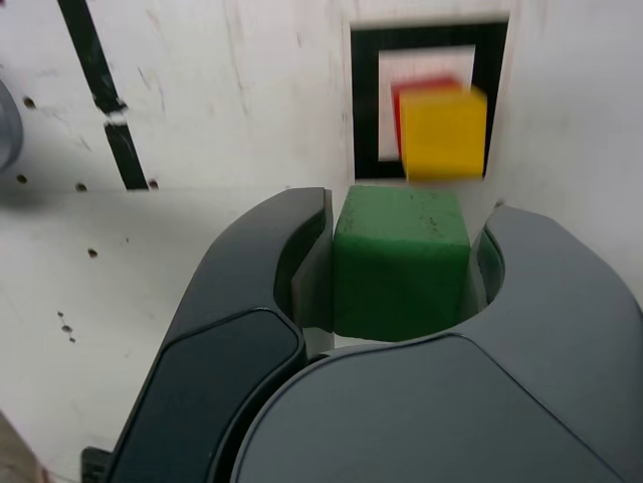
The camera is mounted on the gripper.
Operator: how far away is the surface at column 458, row 75 from the camera in this shot
Give it in cm. A rough figure will do. Format: JSON
Robot: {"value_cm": 26}
Operator: how far away is the surface at column 601, row 98 from the camera in this shot
Give it in cm. A rough figure will do. Format: JSON
Robot: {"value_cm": 25}
Operator: how far away is the surface at column 494, row 32 from the camera in this shot
Give it in cm. A rough figure will do. Format: JSON
Robot: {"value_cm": 24}
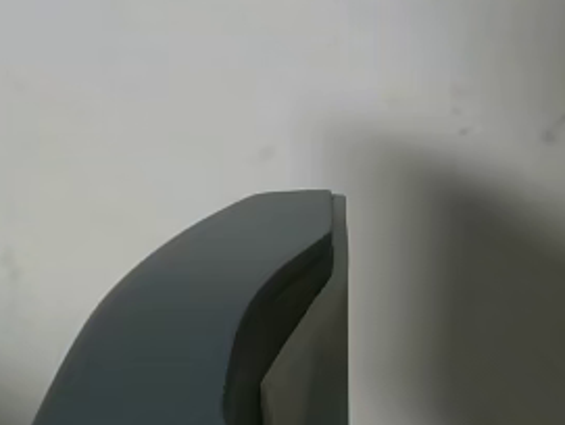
Operator: how far away is the surface at column 405, row 296 from the camera in this shot
Give it in cm. A rough figure will do. Format: JSON
Robot: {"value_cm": 22}
Operator: how far away is the surface at column 482, row 134 from the camera in this shot
Give it in cm. A rough figure will do. Format: JSON
Robot: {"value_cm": 20}
Operator: how far away is the surface at column 119, row 273 from the camera in this shot
Give it in cm. A rough figure will do. Format: JSON
Robot: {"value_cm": 25}
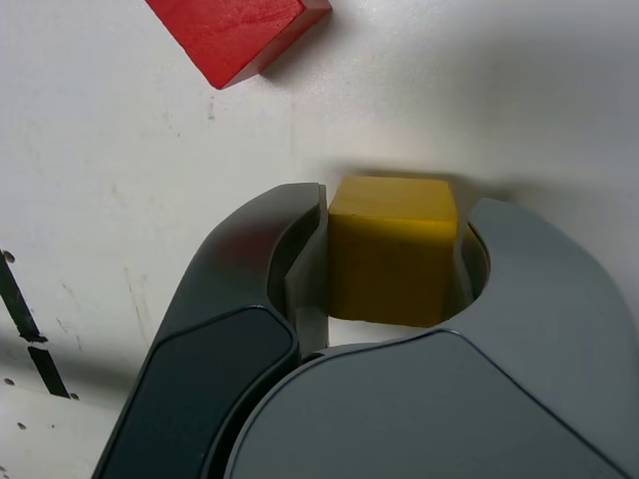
Operator: how far away is the surface at column 91, row 393 from the camera in this shot
Give it in cm. A rough figure will do. Format: JSON
Robot: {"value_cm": 32}
Operator: how far away is the surface at column 2, row 142 from the camera in this shot
Give it in cm. A rough figure will do. Format: JSON
Robot: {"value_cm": 21}
Operator: how far away is the surface at column 494, row 448 from the camera in this shot
Give it in cm. A rough figure will do. Format: JSON
Robot: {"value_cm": 5}
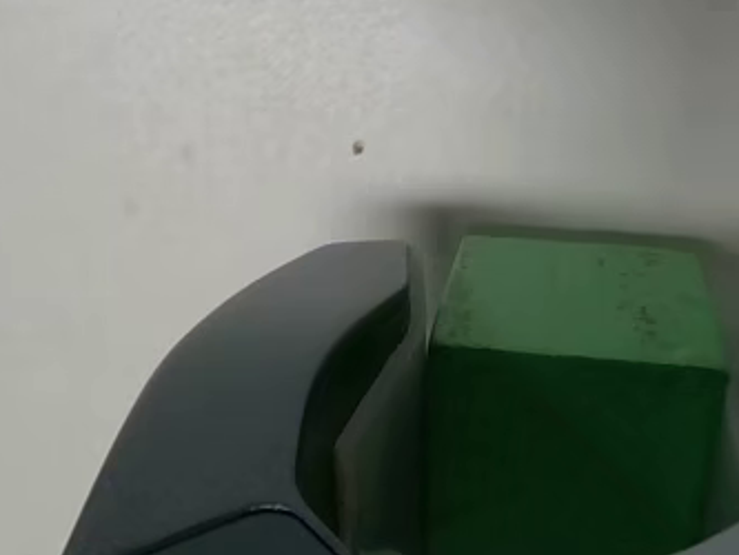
Operator: how far away is the surface at column 682, row 72 from the camera in this shot
Give it in cm. A rough figure will do. Format: JSON
Robot: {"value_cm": 14}
Operator: how far away is the surface at column 136, row 469 from the camera in this shot
Give it in cm. A rough figure will do. Format: JSON
Robot: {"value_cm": 8}
Operator: how far away is the surface at column 436, row 14 from the camera in this shot
Give it in cm. A rough figure will do. Format: JSON
Robot: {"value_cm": 15}
